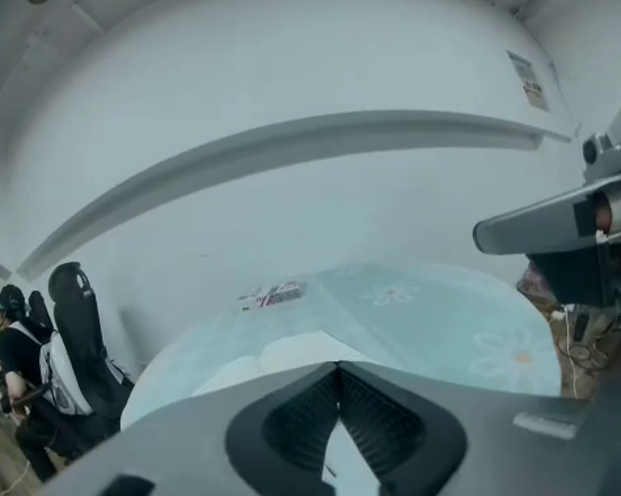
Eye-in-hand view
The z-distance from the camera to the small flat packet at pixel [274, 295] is 68.5 cm.
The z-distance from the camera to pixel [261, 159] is 98.7 cm.
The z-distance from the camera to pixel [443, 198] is 101.7 cm.
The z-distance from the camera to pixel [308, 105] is 82.2 cm.
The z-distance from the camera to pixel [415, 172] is 100.6 cm.
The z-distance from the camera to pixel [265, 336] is 44.6 cm.
